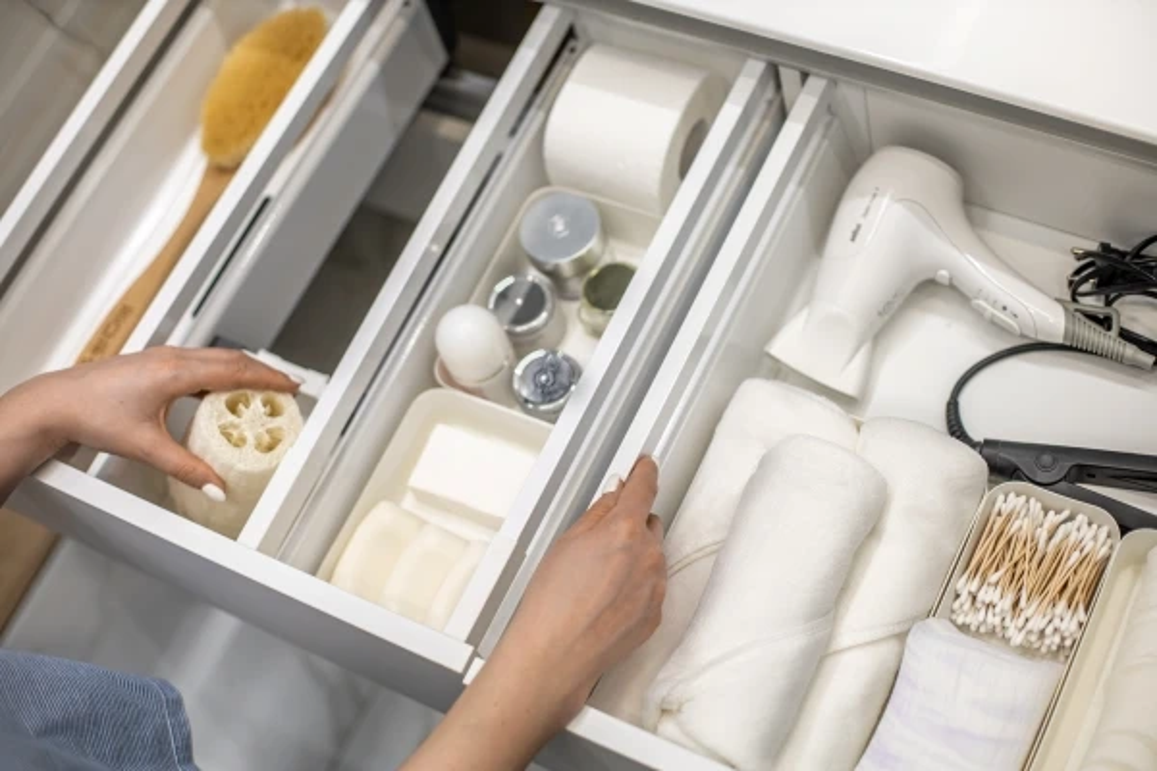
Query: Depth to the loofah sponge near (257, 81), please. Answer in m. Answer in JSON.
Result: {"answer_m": 1.293}
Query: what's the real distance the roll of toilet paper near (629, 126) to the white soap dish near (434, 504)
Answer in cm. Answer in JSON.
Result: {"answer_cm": 27.1}
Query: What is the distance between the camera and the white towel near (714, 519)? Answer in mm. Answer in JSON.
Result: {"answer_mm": 1071}
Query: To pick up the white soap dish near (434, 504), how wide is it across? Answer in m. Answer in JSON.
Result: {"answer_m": 0.084}
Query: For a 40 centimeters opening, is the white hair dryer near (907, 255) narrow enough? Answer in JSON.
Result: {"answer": true}
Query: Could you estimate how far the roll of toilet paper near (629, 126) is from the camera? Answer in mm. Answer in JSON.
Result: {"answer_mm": 1170}
